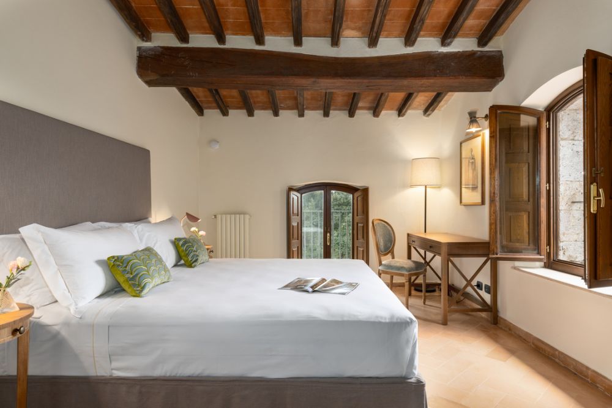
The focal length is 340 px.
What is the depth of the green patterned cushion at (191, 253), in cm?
299.2
